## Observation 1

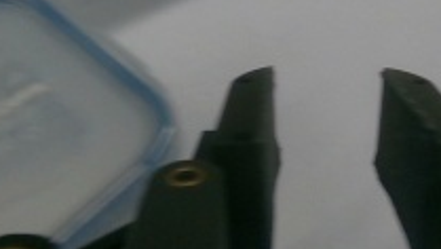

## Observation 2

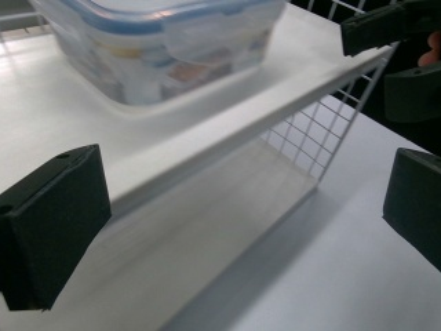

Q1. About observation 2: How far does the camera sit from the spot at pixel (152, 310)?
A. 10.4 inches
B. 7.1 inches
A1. A. 10.4 inches

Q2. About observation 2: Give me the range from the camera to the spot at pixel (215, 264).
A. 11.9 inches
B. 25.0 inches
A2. A. 11.9 inches

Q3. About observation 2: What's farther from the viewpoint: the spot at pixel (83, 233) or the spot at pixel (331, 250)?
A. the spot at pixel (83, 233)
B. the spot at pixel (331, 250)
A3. B. the spot at pixel (331, 250)

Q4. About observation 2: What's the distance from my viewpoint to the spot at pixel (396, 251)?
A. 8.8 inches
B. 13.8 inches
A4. B. 13.8 inches

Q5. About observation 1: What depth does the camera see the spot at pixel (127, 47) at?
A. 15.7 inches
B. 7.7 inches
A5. B. 7.7 inches

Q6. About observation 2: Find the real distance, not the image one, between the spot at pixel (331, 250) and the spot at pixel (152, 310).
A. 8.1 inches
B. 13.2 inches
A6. A. 8.1 inches

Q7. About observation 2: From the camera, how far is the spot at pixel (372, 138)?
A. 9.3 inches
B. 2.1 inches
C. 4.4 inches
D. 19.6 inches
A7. D. 19.6 inches

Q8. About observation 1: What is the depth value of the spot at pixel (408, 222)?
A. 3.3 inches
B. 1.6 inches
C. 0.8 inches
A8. A. 3.3 inches

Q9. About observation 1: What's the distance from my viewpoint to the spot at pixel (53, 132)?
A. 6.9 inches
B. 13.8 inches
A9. A. 6.9 inches

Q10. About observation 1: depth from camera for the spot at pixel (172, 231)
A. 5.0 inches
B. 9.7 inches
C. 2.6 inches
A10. C. 2.6 inches

